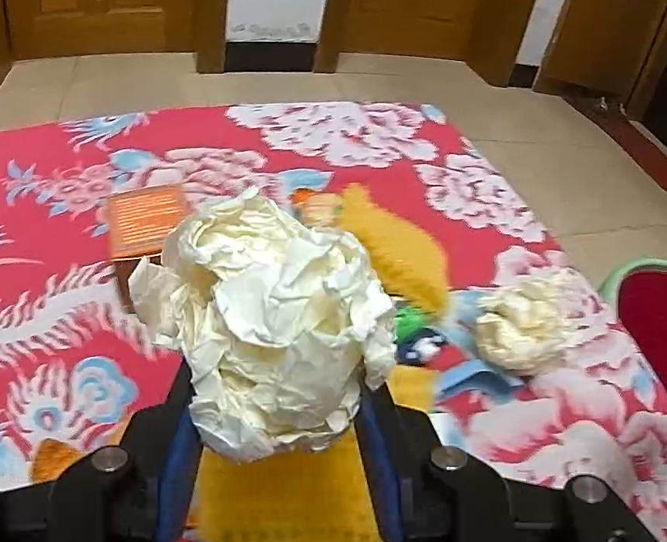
| the spot at pixel (564, 177) depth value (cm) | 158.2 |
| depth separation the spot at pixel (222, 321) to the spot at pixel (453, 293) (cm) | 19.3 |
| the spot at pixel (466, 82) vs the spot at pixel (443, 156) nearer | spot at pixel (443, 156) |
| distance from camera to the spot at pixel (180, 158) (cm) | 33.5 |
| depth of the spot at pixel (207, 516) (cm) | 14.8 |
